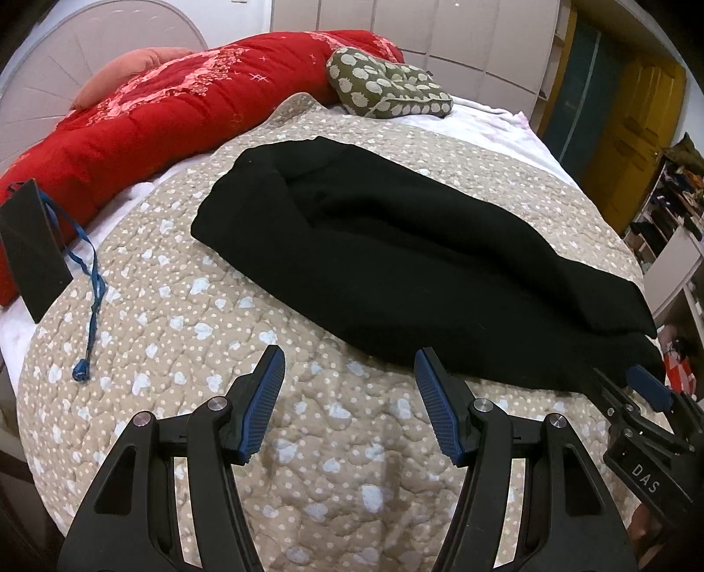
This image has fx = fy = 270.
### Where in the image do you see a green spotted pillow, and how far from the camera (in cm)? If it isn't there, say 'N/A'.
(387, 88), 49.7 centimetres

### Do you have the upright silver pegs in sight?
No.

### Seen from the camera, which is farther off, the red duvet at (154, 114) or the surface at (444, 513)? If it isn't there, say 'N/A'.
The red duvet at (154, 114).

### Where in the image do you see a beige dotted quilt, and how far from the camera (in cm)? If it isn't there, say 'N/A'.
(176, 317), 18.1 centimetres

